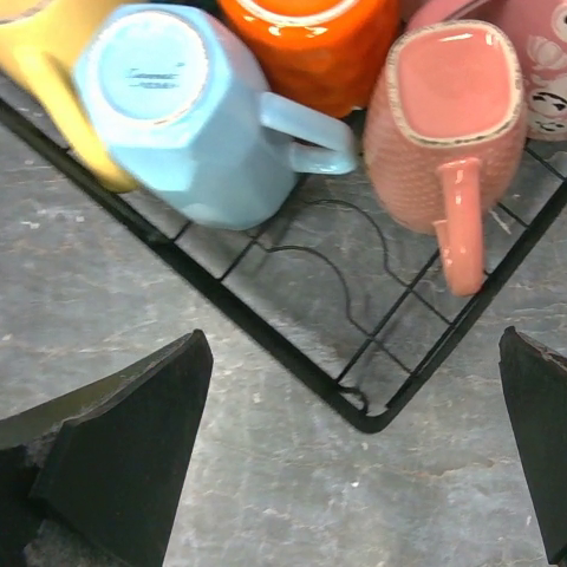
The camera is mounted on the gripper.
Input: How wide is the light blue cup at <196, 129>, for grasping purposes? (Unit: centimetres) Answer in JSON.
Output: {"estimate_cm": 6.9}
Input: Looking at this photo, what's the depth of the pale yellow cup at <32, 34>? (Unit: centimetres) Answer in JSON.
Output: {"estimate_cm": 21.0}
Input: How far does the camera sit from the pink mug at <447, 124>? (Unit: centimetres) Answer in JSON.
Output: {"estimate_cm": 19.1}
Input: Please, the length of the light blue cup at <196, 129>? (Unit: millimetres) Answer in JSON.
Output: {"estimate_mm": 120}
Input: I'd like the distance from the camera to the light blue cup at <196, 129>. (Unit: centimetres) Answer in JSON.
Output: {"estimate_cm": 19.3}
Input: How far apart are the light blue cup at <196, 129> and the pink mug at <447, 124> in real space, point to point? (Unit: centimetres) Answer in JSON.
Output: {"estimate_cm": 9.4}
